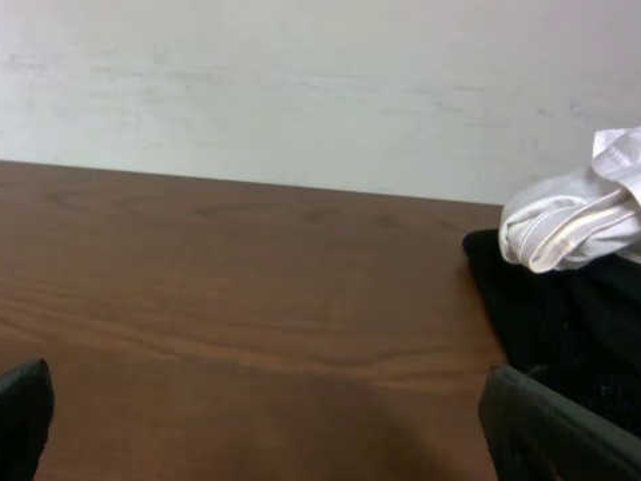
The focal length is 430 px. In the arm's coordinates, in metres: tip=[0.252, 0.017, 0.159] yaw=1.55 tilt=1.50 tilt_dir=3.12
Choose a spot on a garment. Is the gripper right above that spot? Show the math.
Garment: at (616, 207)
Where the gripper would land: below the picture
Error right in the picture ~ 0.223 m
Error up in the picture ~ 0.188 m
Picture right, in the arm's axes = (cos(yaw), sin(yaw)) = (cos(1.55), sin(1.55)) = (0.021, 1.000)
Picture up, in the arm's axes = (-sin(yaw), cos(yaw)) = (-1.000, 0.021)
Move = error right * picture right + error up * picture up = 0.223 * (0.021, 1.000) + 0.188 * (-1.000, 0.021) = (-0.183, 0.227) m
Target = tip + move = (0.252, 0.017) + (-0.183, 0.227) = (0.069, 0.244) m
Distance to move = sqrt((-0.183)**2 + 0.227**2) = 0.292 m
Lined up (within 0.02 m)? 0.292 >= 0.02, so no
